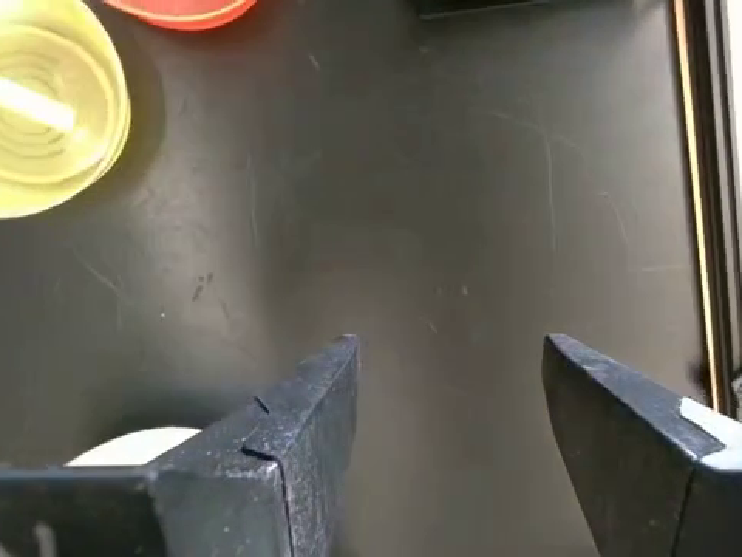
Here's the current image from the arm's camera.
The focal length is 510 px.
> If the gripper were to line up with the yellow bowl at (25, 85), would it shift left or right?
left
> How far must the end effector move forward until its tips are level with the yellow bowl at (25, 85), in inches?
7.4 inches
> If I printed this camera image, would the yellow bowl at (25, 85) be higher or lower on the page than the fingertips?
higher
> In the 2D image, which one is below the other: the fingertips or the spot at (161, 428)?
the spot at (161, 428)
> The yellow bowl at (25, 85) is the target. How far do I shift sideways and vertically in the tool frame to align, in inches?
8.6 inches left / 2.3 inches up
